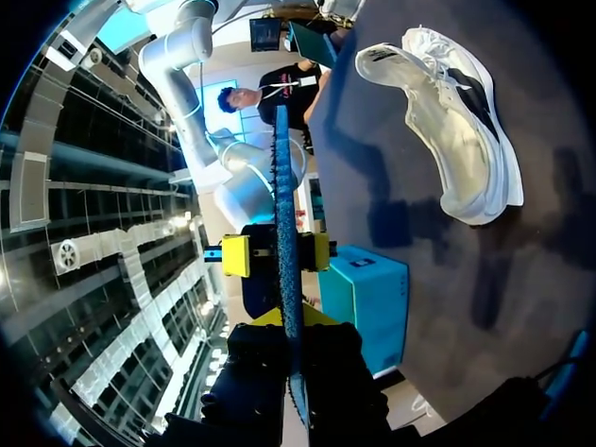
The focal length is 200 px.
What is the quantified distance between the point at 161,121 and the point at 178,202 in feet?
8.80

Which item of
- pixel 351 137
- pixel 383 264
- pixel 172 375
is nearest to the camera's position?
pixel 383 264

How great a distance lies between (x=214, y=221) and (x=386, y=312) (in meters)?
2.33

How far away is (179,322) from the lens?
4345 mm

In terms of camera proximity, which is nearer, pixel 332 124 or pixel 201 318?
pixel 332 124

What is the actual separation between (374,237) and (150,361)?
527.9 centimetres

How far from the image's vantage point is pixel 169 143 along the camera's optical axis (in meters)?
4.89

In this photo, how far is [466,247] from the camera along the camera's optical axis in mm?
225

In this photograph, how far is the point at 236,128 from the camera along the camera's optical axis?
1.73 metres

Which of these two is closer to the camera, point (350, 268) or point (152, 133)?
point (350, 268)

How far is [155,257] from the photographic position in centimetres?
413.8

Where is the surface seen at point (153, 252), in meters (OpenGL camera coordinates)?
(-3.673, -0.727, -4.079)

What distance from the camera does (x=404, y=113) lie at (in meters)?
0.31

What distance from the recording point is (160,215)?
466.9 centimetres

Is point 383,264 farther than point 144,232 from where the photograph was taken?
No

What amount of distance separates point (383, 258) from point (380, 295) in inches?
5.12

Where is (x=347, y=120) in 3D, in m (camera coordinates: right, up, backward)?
(0.157, 0.329, -0.565)

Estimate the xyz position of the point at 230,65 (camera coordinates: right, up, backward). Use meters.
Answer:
(-0.860, 2.057, -1.885)

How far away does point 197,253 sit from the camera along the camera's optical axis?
591.4 centimetres

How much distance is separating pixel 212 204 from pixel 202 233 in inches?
164.51

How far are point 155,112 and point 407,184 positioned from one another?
6292mm

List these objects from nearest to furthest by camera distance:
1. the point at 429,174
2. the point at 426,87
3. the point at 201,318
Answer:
the point at 426,87
the point at 429,174
the point at 201,318

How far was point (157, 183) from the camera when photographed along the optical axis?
4.65 m
